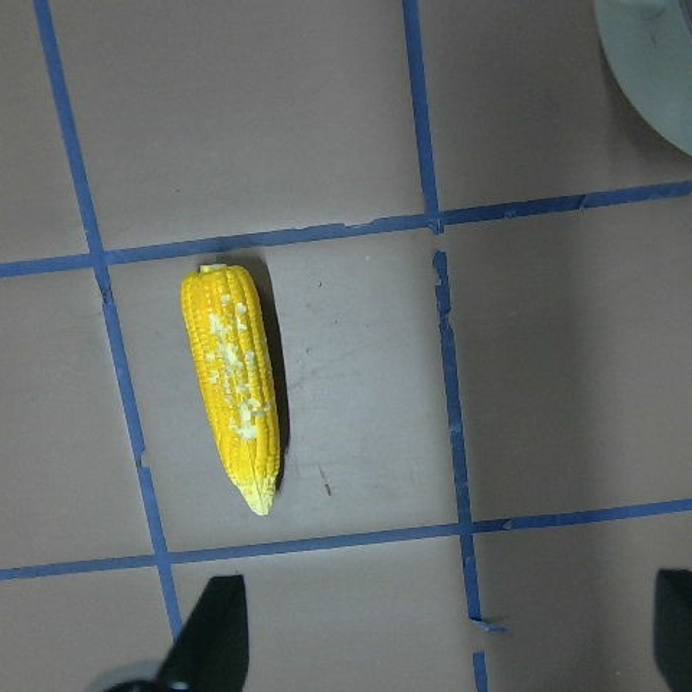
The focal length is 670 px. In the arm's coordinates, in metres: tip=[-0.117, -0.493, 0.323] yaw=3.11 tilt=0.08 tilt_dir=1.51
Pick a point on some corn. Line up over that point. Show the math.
Corn: at (221, 309)
Spot straight below the gripper: (414, 342)
Offset right in the image ≈ -0.125 m
Offset up in the image ≈ 0.033 m
Image right, in the arm's axes = (cos(yaw), sin(yaw)) = (cos(3.11), sin(3.11)) = (-1.000, 0.032)
Image up, in the arm's axes = (-sin(yaw), cos(yaw)) = (-0.032, -1.000)
Move = offset right · image right + offset up · image up = -0.125 · (-1.000, 0.032) + 0.033 · (-0.032, -1.000) = (0.124, -0.037) m
Target = tip + move = (-0.117, -0.493) + (0.124, -0.037) = (0.007, -0.530) m
Distance to move = √(0.124² + (-0.037)²) = 0.129 m
Lined up before moving (within 0.02 m)? 0.129 ≥ 0.02, so no
